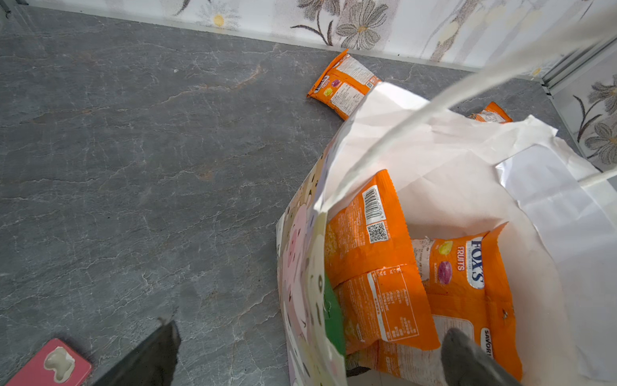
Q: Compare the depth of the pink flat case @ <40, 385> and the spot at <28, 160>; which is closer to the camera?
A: The pink flat case @ <40, 385> is closer to the camera.
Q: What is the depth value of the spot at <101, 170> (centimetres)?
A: Roughly 33.9 centimetres.
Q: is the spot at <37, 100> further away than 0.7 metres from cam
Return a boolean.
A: false
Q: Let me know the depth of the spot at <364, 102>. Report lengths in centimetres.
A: Roughly 12.7 centimetres.
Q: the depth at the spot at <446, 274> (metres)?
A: The depth is 0.229 metres.
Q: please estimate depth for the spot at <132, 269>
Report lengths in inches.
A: About 12.1 inches from the camera.
